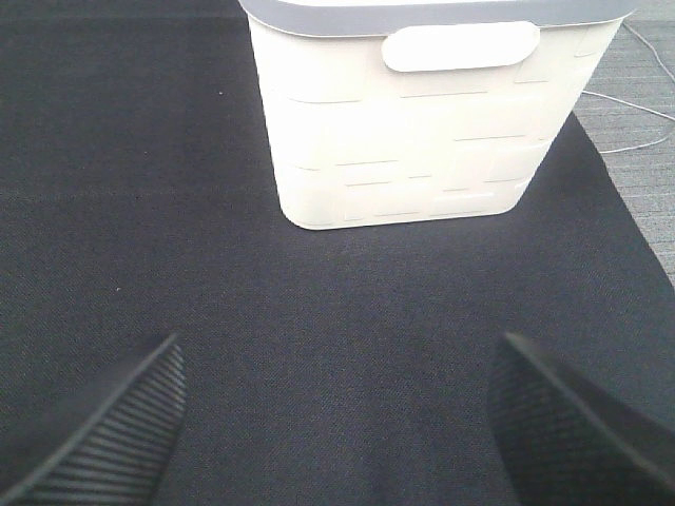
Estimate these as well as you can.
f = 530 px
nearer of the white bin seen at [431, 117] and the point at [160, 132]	white bin seen at [431, 117]
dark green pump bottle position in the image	Dark green pump bottle not found
